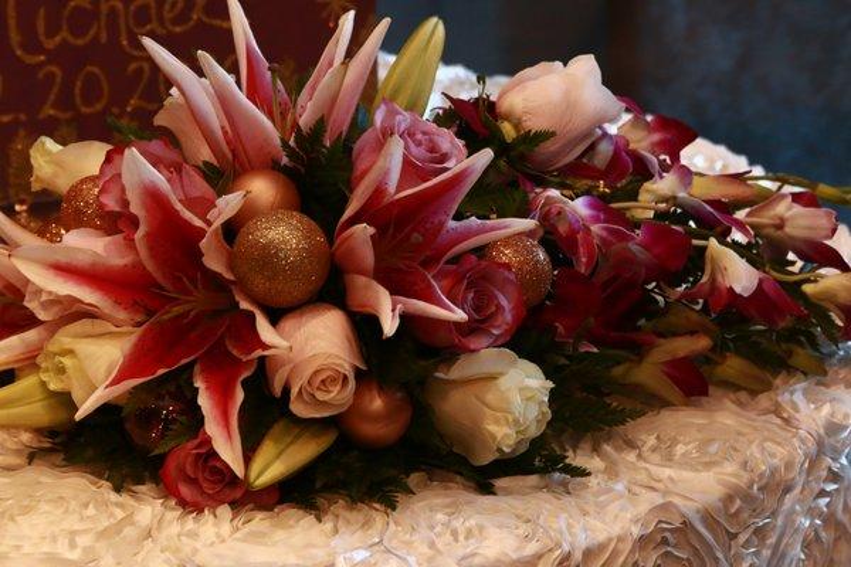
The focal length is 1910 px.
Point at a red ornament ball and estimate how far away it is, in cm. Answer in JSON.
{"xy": [376, 414], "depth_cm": 115.5}
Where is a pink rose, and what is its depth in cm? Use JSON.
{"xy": [559, 108], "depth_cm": 134.1}
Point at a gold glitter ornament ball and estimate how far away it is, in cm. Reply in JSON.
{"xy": [281, 258], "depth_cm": 112.7}
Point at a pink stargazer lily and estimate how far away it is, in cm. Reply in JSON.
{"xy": [410, 238], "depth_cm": 116.4}
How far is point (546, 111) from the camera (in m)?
1.341
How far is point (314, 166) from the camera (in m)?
1.198
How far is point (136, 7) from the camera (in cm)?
168.9
